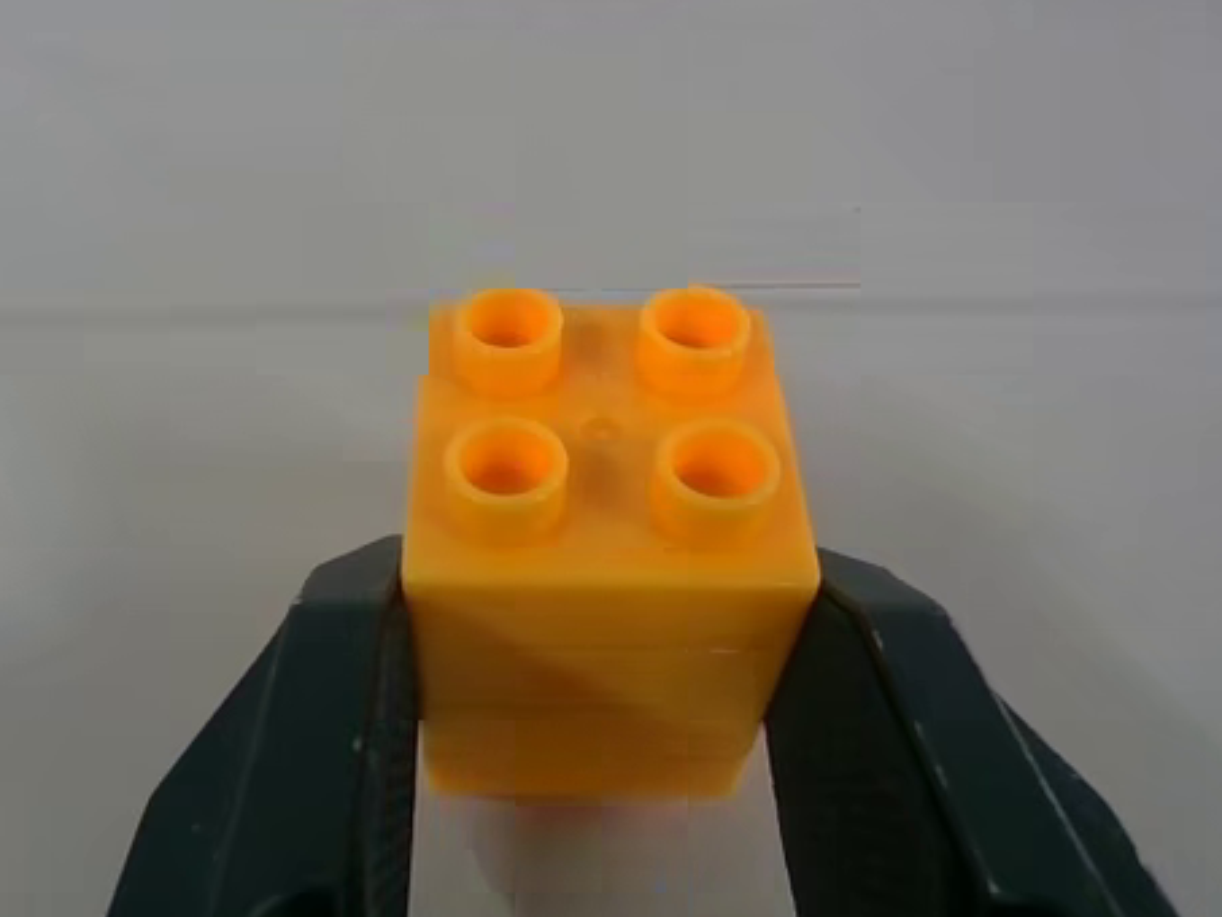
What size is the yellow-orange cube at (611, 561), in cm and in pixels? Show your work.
Real span ≈ 4.5 cm
Opposite edges: (611, 308), (611, 799)
Span in pixels = 799 - 308 = 491 px
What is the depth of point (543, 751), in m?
0.098
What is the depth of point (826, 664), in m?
0.080
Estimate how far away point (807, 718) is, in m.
0.083
